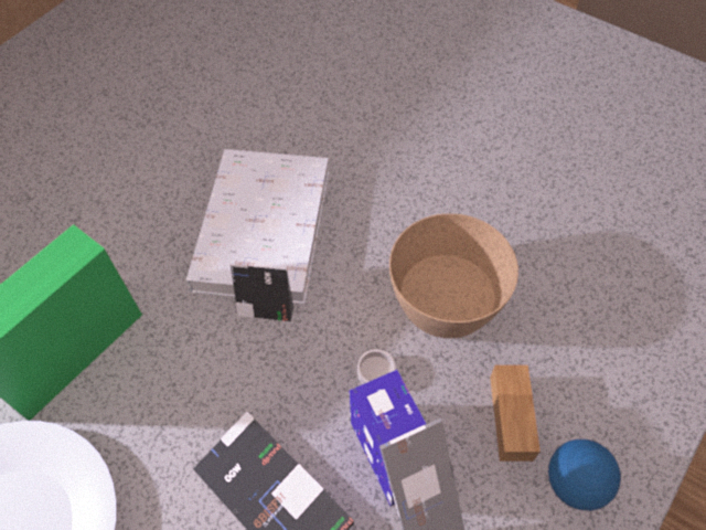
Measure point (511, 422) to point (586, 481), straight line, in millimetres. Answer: 92
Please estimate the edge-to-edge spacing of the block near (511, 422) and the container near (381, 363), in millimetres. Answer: 104
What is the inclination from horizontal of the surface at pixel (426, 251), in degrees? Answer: 73
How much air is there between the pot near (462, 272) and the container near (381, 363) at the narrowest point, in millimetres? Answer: 46
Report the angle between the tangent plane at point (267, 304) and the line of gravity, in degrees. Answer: 13
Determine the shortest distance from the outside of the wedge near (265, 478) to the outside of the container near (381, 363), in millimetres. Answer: 109
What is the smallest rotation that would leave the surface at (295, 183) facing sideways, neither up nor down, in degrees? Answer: 90
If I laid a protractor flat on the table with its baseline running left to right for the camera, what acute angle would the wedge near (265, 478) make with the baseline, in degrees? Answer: 45
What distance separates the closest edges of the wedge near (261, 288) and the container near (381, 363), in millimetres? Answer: 96
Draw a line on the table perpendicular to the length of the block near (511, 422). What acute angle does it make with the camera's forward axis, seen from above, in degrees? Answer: 90
